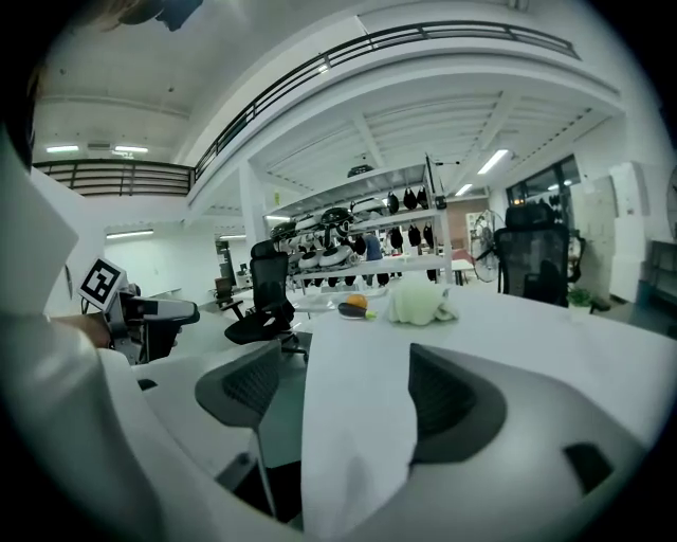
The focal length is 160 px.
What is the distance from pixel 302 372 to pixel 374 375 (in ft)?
3.873

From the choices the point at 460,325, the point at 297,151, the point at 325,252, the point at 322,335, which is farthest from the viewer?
the point at 297,151

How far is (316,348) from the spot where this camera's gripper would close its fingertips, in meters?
0.318

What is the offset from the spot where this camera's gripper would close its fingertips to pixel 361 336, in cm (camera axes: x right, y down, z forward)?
(6.3, 13.2, 29.7)

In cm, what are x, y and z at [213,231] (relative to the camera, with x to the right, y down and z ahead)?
(-390.4, -109.7, 406.8)

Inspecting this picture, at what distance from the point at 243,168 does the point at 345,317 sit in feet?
7.419

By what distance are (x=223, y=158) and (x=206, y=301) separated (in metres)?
3.891

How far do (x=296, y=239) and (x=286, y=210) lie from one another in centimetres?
50.5

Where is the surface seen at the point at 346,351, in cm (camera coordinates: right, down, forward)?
(1.4, 19.9, 34.8)

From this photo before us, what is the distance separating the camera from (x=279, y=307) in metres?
1.181

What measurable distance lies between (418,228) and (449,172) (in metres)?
2.995

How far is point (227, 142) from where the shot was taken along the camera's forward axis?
2057mm

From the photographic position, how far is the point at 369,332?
412 mm

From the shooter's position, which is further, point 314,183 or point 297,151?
point 314,183

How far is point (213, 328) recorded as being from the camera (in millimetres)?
2266

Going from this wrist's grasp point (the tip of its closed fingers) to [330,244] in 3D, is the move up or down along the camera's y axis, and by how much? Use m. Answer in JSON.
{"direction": "up", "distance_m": 0.270}

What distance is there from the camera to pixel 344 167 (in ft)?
9.288

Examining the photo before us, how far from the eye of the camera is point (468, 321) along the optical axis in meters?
0.348

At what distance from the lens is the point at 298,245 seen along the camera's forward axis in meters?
1.580

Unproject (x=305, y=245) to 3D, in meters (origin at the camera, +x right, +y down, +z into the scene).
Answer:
(-0.340, -0.212, 1.507)

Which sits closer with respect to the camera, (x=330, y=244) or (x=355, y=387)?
(x=355, y=387)

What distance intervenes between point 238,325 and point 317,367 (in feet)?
4.144

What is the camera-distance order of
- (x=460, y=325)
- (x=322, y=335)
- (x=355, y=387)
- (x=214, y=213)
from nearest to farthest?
(x=355, y=387) < (x=460, y=325) < (x=322, y=335) < (x=214, y=213)

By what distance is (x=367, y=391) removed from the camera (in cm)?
22.6

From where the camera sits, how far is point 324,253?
1650 mm

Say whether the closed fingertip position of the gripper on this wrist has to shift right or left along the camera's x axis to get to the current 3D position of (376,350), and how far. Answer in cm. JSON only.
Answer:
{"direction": "right", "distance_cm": 8.7}
